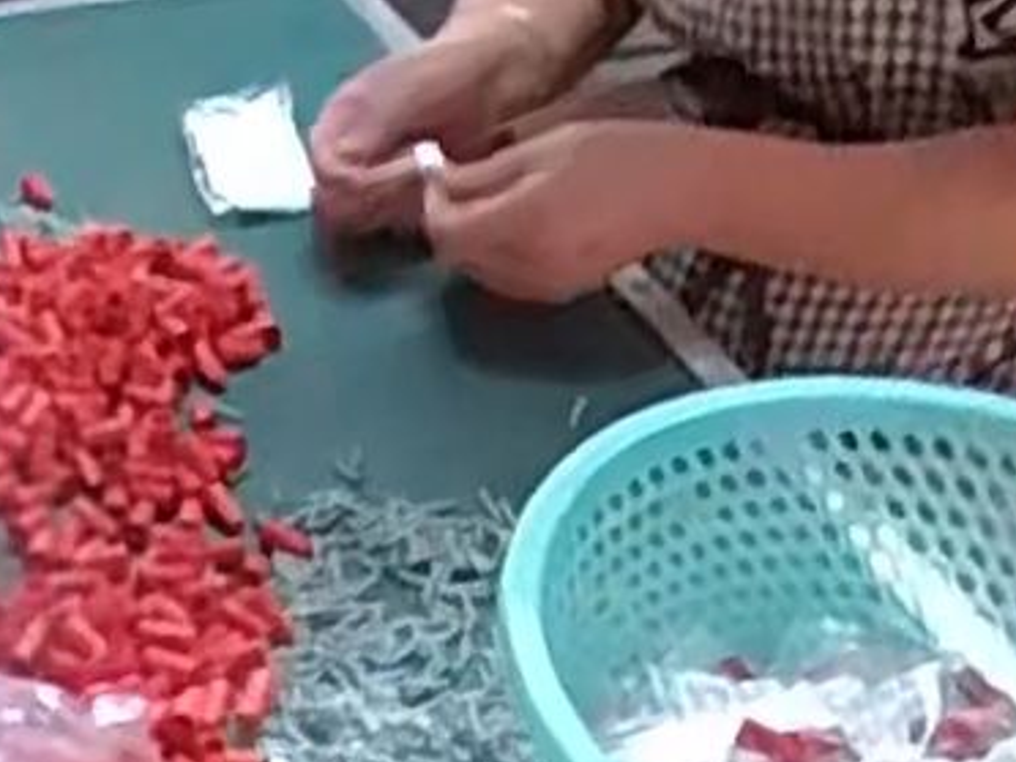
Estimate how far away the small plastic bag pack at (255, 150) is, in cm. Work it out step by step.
Endpoints: (249, 88), (248, 215)
Actual size ~ 6.6 cm
Size in the image = sqrt((249 - 248)**2 + (215 - 88)**2) = 127 px
Focal length ~ 2070 px
Distance = focal length * actual size / size in the image = 2070 * 6.6 / 127 = 107.6 cm
